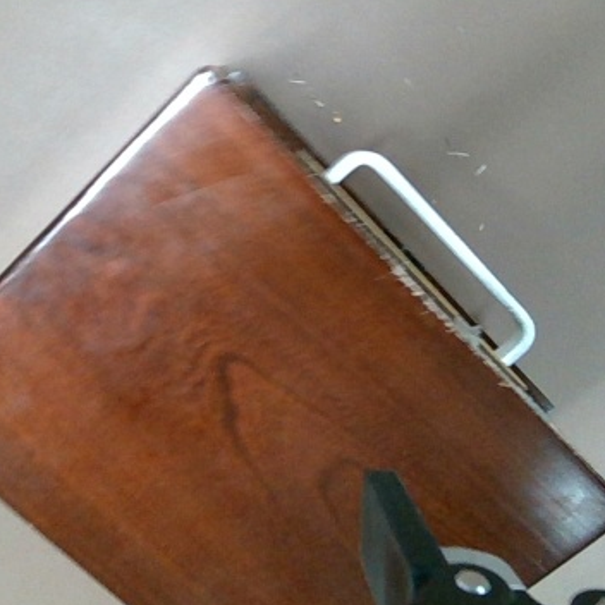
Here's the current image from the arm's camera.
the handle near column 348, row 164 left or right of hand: right
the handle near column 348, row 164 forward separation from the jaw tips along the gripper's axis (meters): 0.228
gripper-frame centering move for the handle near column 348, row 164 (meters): right by 0.089 / up by 0.084
